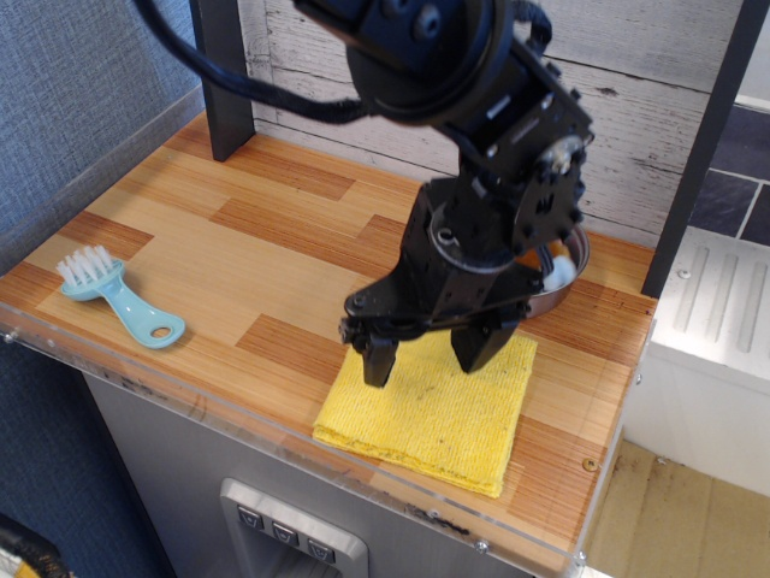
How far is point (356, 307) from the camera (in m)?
0.34
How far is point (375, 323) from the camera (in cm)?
34.7
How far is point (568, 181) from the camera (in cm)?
27.0
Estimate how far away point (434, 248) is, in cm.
31.2
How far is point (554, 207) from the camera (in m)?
0.28
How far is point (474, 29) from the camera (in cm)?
18.9
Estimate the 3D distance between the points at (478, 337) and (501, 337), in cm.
1.4
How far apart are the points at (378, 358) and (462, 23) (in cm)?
19.6
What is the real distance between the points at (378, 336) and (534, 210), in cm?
10.6
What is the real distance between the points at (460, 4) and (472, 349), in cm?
23.4
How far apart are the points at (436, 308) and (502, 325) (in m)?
0.05
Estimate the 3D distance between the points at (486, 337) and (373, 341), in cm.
6.6
